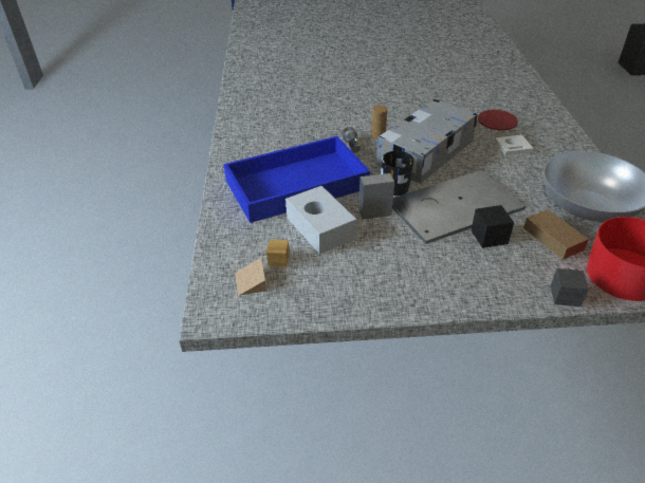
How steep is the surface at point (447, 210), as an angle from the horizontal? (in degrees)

0 deg

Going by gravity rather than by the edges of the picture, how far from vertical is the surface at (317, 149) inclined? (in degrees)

0 deg

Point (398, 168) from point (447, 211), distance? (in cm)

12.1 cm

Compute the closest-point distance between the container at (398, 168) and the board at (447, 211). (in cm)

0.7 cm

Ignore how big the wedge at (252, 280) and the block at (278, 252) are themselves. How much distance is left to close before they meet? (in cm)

1.0 cm

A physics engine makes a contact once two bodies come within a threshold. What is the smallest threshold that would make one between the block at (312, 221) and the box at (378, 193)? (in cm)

3.9 cm

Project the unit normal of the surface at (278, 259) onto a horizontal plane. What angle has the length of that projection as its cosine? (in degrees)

0 deg

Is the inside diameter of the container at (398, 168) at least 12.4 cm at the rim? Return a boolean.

false

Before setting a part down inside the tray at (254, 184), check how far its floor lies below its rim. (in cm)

3.5 cm

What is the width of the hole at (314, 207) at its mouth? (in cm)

3.7 cm

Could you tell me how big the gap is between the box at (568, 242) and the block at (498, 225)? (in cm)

4.5 cm

